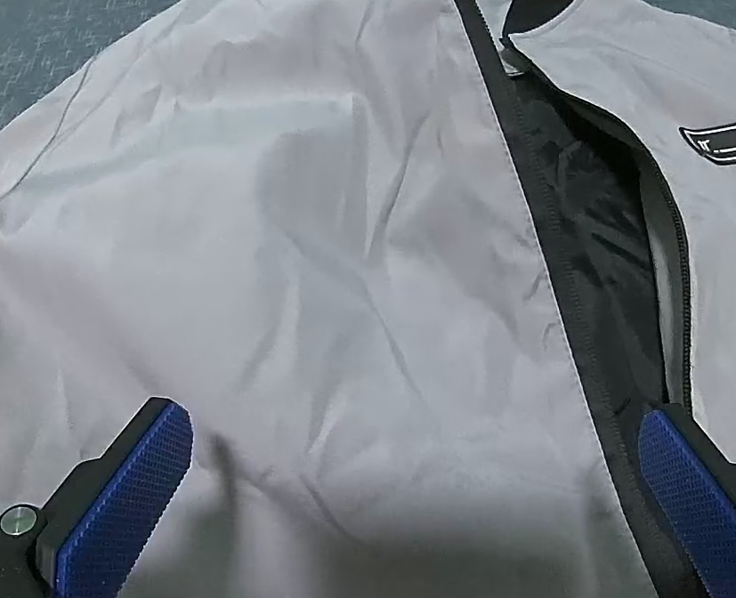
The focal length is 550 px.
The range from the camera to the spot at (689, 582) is 13.7 cm.
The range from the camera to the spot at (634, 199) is 23.2 cm.
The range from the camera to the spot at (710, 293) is 19.8 cm.
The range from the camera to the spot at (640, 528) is 15.0 cm.
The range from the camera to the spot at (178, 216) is 16.2 cm.
